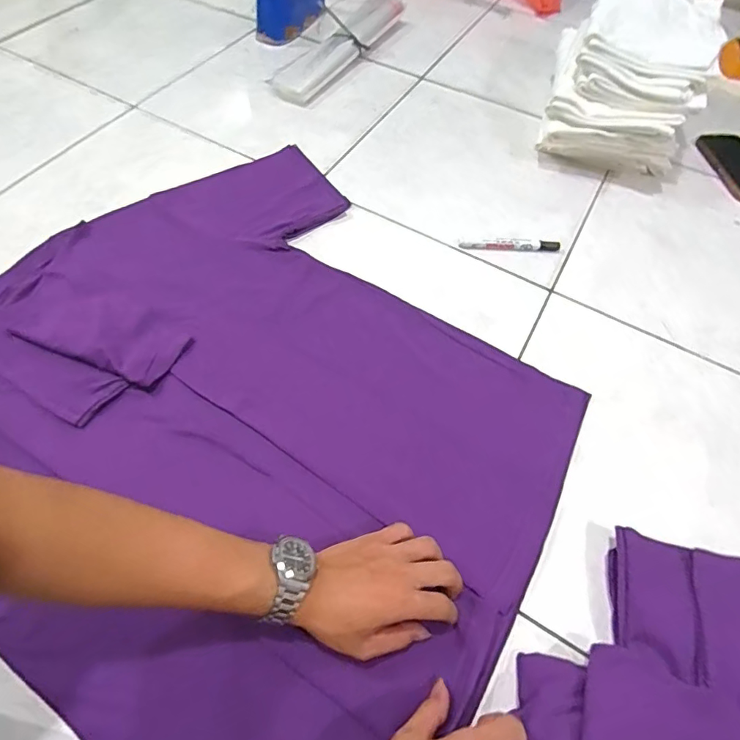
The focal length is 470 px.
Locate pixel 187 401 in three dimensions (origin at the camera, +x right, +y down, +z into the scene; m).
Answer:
(-0.213, 0.034, 0.535)

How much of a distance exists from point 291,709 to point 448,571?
6.93 inches

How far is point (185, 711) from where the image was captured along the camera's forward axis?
41.0cm

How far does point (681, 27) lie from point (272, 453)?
787 mm

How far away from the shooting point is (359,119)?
81.5 centimetres

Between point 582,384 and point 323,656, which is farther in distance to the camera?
point 582,384

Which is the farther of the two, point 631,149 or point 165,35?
point 165,35

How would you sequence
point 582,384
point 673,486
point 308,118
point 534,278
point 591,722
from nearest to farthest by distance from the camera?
point 591,722
point 673,486
point 582,384
point 534,278
point 308,118

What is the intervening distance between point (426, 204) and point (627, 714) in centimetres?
60.9

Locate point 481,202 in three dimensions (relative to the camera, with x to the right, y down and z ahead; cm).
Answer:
(16.4, -25.5, 70.8)

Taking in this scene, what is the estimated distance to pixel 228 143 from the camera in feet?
2.573

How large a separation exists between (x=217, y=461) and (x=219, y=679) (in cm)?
19.7

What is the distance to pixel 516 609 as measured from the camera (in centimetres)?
47.1

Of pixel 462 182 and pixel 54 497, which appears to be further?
pixel 462 182

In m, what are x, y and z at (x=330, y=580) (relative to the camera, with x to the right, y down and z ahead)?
(-0.037, 0.178, 0.416)

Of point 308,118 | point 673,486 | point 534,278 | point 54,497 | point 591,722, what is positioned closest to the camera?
point 54,497

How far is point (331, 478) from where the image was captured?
1.704 feet

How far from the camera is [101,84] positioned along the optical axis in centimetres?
85.6

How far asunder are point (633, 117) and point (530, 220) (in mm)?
192

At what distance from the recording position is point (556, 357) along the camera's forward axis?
610mm

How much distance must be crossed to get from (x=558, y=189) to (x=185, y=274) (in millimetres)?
586

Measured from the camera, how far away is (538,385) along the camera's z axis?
0.593 m

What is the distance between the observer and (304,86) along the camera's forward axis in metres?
0.819
